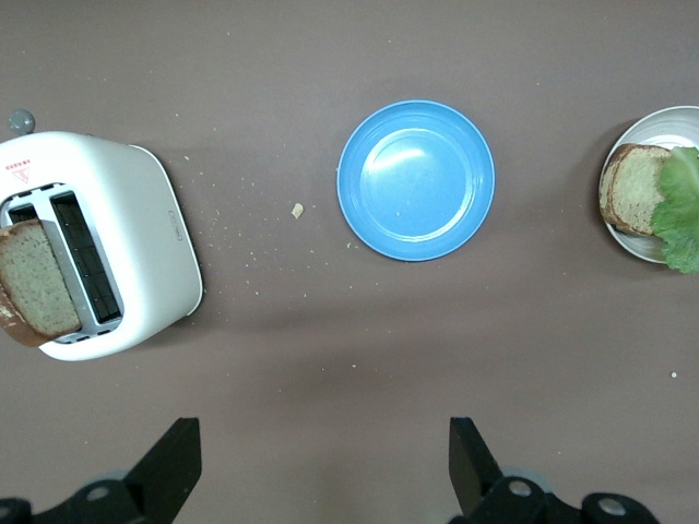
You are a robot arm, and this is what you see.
Someone sharing the camera's viewpoint is told to glance toward the toaster. With 12 o'clock straight ahead, should they glance nearer 9 o'clock or 3 o'clock?
9 o'clock
If this photo were cut into a left photo and a right photo, which one, left or right, would the toaster mostly fit into?
left
